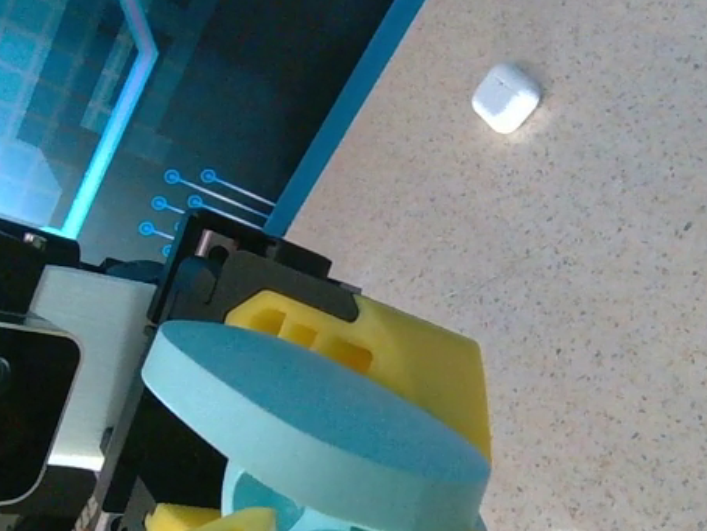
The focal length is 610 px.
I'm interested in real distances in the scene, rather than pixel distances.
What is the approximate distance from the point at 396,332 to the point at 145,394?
7.1 cm

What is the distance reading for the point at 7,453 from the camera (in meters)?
0.125

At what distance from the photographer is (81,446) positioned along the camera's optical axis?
0.156 m

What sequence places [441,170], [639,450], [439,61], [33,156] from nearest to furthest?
[639,450] → [441,170] → [439,61] → [33,156]

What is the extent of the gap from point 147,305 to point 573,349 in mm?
304

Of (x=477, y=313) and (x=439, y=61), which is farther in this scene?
(x=439, y=61)

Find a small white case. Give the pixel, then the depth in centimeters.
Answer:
(506, 95), 48.3 centimeters

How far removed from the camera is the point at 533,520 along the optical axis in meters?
0.374

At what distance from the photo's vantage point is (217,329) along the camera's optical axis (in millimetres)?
99

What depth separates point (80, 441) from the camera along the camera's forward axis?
0.510 feet

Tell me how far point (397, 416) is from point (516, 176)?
41.8 centimetres

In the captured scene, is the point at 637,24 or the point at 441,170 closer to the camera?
the point at 637,24

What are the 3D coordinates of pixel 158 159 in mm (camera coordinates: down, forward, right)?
(-121, 700, -225)

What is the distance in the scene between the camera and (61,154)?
655 millimetres

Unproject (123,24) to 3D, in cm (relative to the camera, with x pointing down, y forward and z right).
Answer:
(-24.3, 62.0, -23.2)

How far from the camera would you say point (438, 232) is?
52.5 cm

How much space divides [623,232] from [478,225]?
12.1 centimetres

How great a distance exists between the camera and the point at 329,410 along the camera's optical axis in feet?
0.261
